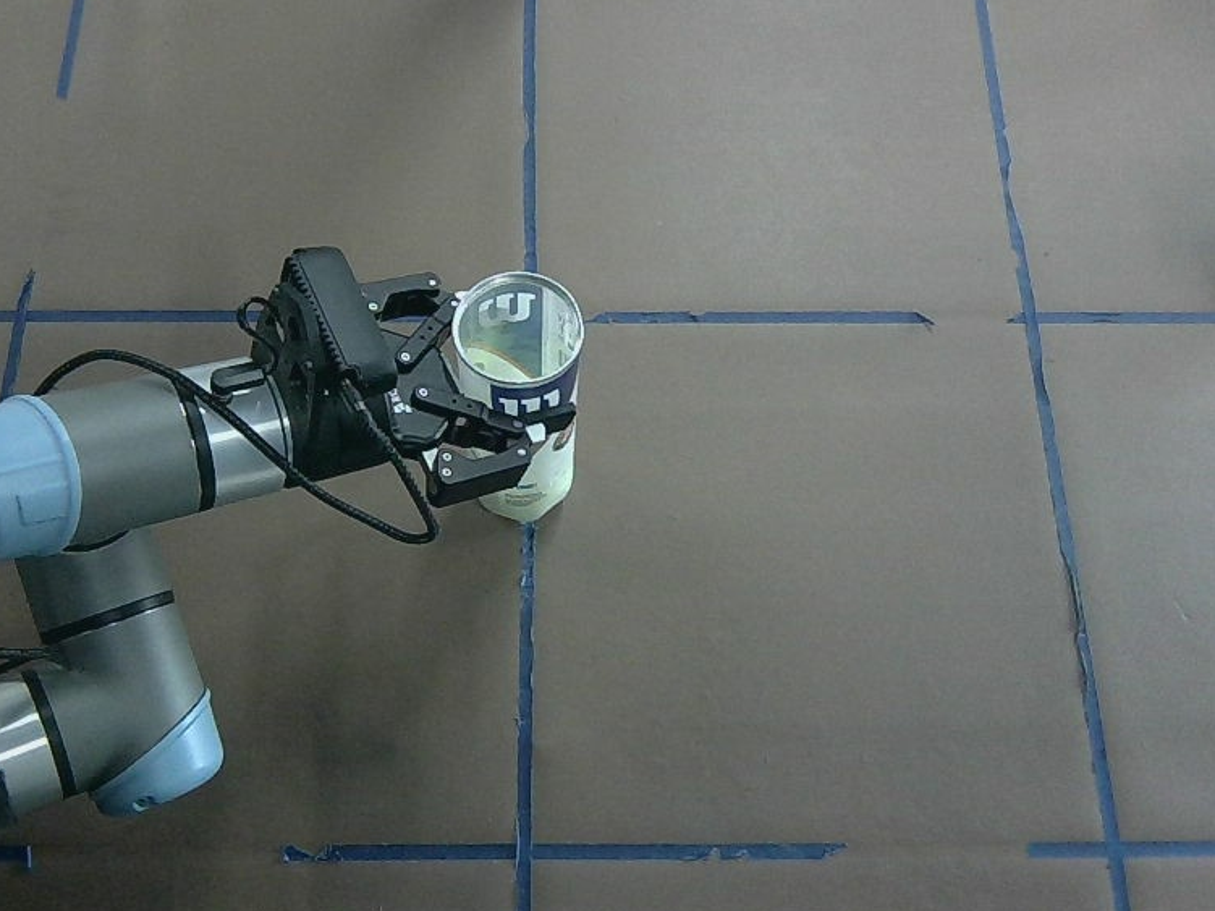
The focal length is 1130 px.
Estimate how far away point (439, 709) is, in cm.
78.9
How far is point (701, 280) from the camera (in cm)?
90.9
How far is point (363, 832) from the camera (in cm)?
76.0
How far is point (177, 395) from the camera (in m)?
0.563
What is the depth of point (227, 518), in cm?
83.2
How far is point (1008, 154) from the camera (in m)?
0.954
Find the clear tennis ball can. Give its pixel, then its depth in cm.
(516, 337), 73.0 cm
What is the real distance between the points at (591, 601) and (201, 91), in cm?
55.5
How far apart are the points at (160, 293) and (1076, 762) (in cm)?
76.3
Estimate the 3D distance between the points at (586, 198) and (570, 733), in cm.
43.3
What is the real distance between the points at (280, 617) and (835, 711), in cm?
39.9
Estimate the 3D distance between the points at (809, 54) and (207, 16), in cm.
52.9
